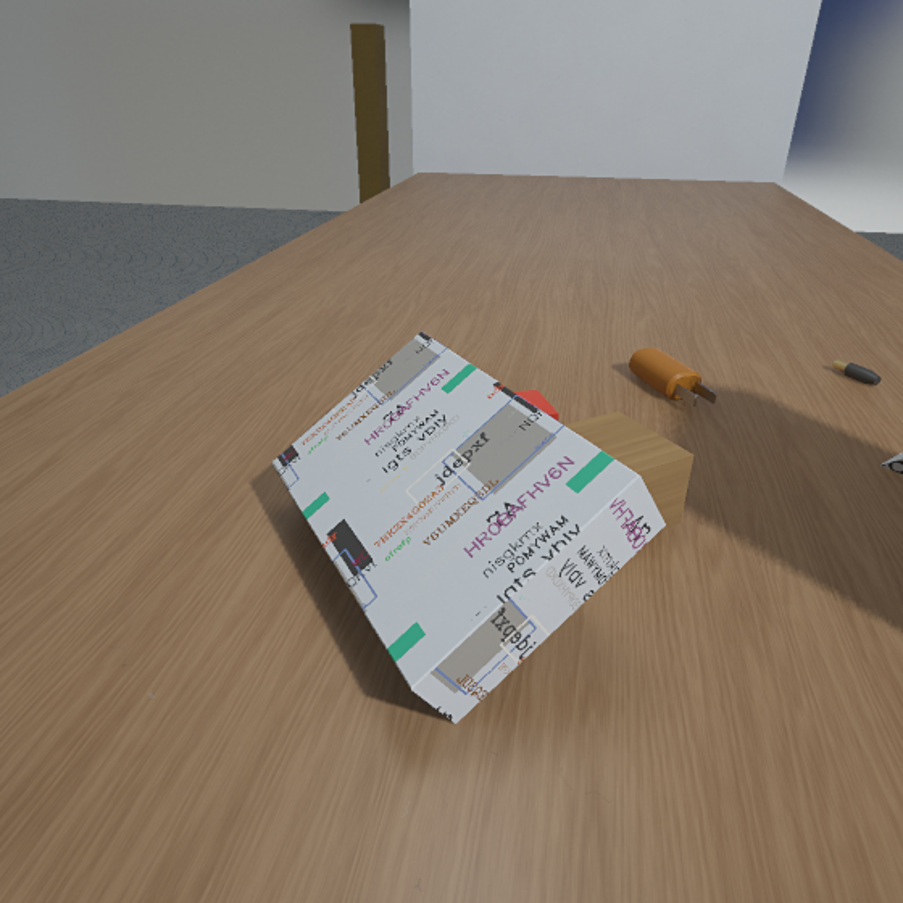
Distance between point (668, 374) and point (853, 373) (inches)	5
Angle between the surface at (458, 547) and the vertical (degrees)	57
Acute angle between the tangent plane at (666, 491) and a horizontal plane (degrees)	90
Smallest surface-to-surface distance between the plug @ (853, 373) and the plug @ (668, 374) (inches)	4
